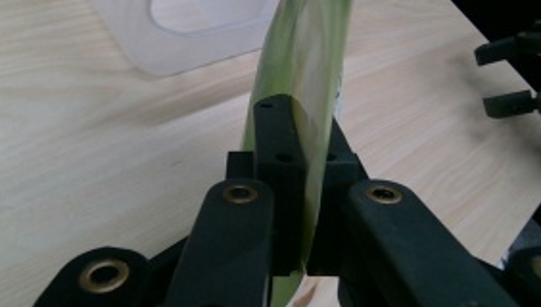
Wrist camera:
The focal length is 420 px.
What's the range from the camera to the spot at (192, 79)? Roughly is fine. 29 cm
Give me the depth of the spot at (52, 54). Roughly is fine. 24 cm
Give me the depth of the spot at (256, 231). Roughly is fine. 7 cm
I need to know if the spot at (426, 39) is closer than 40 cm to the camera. No
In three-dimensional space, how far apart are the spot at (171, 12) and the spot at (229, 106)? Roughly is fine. 9 cm
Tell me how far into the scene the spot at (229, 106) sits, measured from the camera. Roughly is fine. 29 cm
